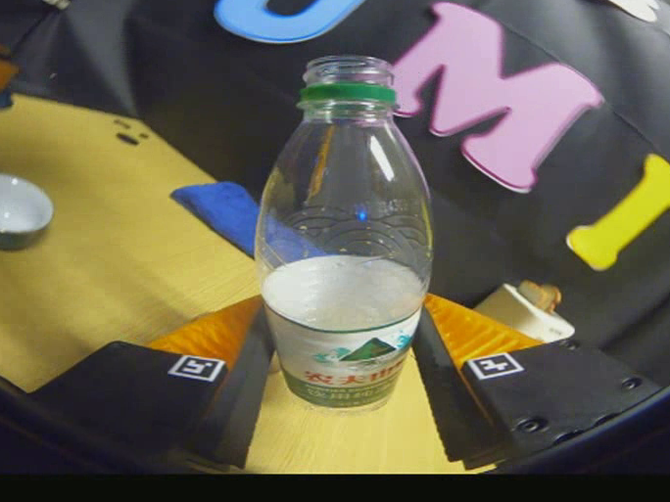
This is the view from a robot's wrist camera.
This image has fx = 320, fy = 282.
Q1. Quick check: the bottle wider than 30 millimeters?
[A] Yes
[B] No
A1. A

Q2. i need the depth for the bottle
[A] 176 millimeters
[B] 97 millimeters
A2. B

